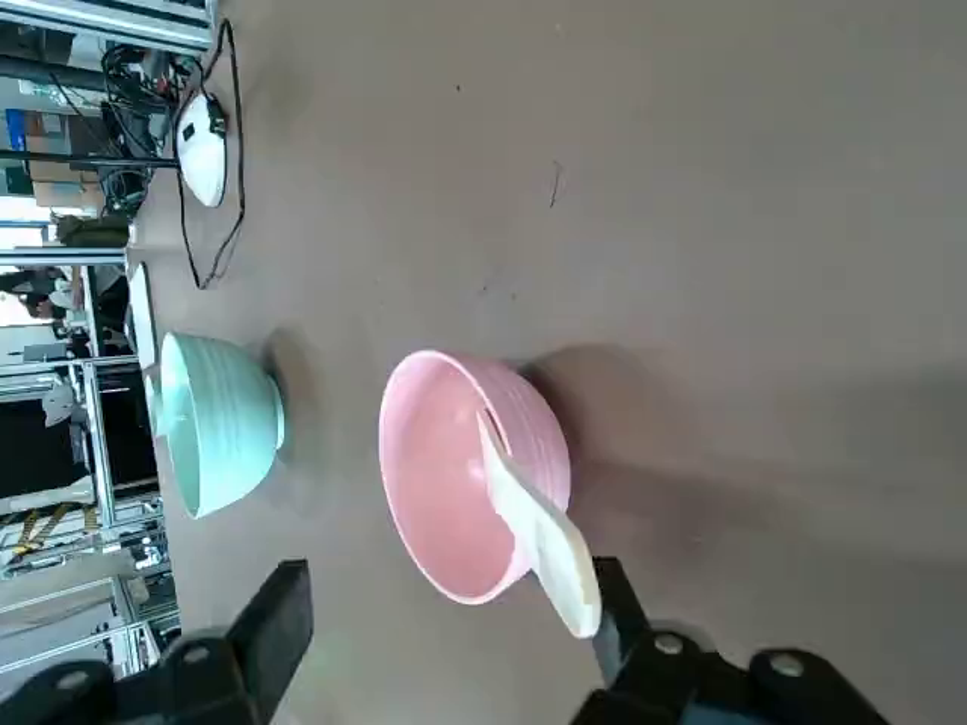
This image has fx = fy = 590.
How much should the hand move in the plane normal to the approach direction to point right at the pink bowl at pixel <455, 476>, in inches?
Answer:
The sideways and vertical offset from the gripper's axis to the pink bowl at pixel <455, 476> is 0.3 inches left and 1.1 inches down.
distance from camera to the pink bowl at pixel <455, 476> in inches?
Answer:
The scene depth at the pink bowl at pixel <455, 476> is 12.9 inches.
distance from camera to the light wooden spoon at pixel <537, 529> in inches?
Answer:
The scene depth at the light wooden spoon at pixel <537, 529> is 6.4 inches.
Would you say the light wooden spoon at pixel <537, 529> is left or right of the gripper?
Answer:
To reach the light wooden spoon at pixel <537, 529>, the hand has to go right.
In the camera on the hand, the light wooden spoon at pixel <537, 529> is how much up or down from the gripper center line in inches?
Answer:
From the hand camera's perspective, the light wooden spoon at pixel <537, 529> is offset from the gripper centerline by 0.3 inches up.
